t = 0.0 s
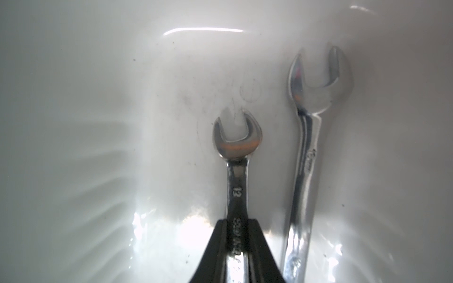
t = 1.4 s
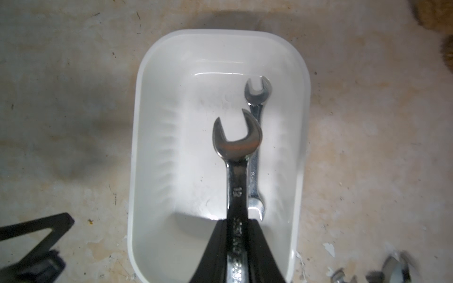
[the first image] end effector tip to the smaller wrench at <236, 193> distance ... 1 inch
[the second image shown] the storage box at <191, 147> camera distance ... 9 inches
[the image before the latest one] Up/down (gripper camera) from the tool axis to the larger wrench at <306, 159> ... up
